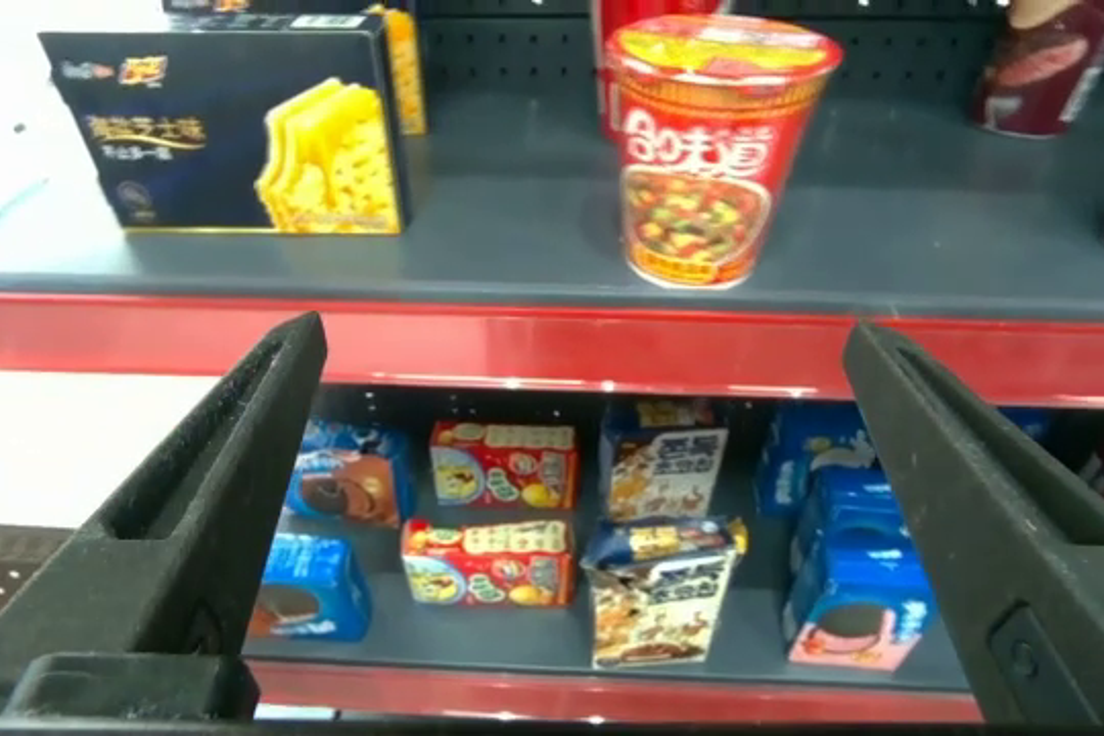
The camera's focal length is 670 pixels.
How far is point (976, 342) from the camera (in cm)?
29.3
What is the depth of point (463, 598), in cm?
57.7
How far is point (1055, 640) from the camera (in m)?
0.07
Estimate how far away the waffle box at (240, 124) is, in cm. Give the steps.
Real size ≈ 14.9 cm
Endpoints: (76, 124), (397, 124)
Size in pixels = 397 - 76 = 321 px
Depth = focal length * real size / size in pixels = 670 * 14.9 / 321 = 31.1 cm
